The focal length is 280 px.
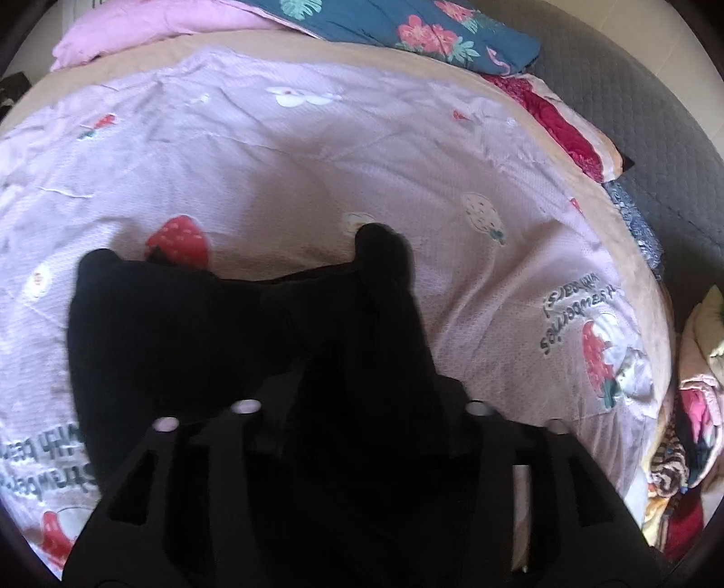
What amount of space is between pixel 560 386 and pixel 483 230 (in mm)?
179

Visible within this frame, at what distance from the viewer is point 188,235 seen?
175 mm

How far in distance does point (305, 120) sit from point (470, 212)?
207 millimetres

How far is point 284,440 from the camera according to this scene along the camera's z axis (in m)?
0.064

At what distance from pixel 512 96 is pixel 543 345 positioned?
99.3cm

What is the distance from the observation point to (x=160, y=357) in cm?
12.2

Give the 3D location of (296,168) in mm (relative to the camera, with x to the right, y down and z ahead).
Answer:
(-60, -109, 234)

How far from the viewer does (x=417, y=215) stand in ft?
0.807

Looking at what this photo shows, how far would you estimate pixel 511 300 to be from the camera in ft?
0.761

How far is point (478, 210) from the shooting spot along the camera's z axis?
27.9 centimetres

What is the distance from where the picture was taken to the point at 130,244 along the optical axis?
0.511 feet

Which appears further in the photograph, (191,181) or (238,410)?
(191,181)

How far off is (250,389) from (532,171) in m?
0.475

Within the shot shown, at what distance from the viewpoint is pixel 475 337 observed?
20.6 centimetres

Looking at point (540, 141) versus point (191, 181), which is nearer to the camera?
point (191, 181)

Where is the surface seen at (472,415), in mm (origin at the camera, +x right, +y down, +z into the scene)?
(33, 38, 72)

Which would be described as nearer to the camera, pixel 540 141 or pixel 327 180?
pixel 327 180
